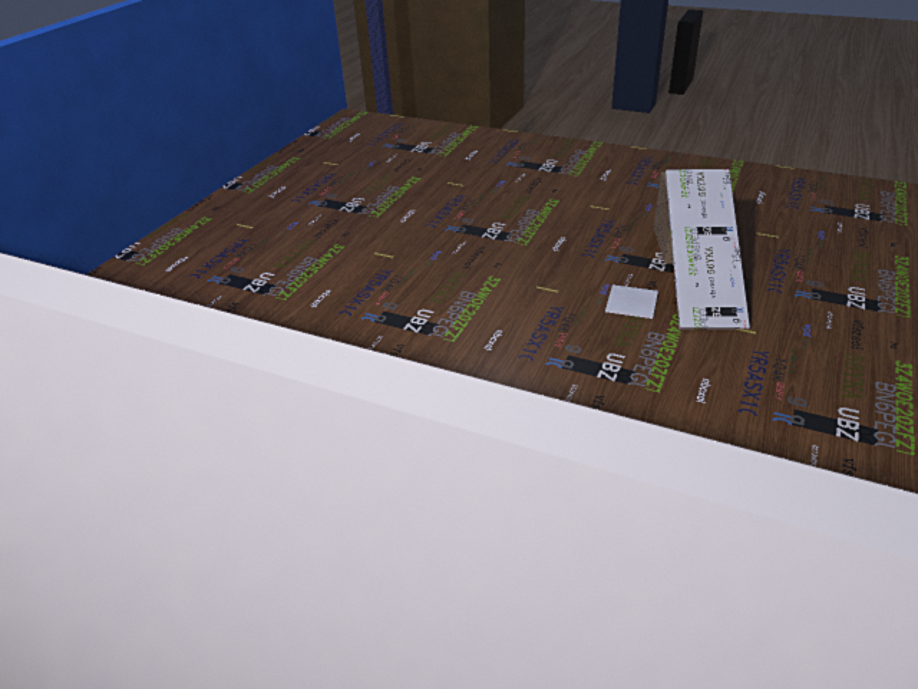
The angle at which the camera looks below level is 37 deg.
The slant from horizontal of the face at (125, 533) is 90 deg.
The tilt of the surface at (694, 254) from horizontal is 30 deg.
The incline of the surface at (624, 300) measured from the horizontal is 0 deg.
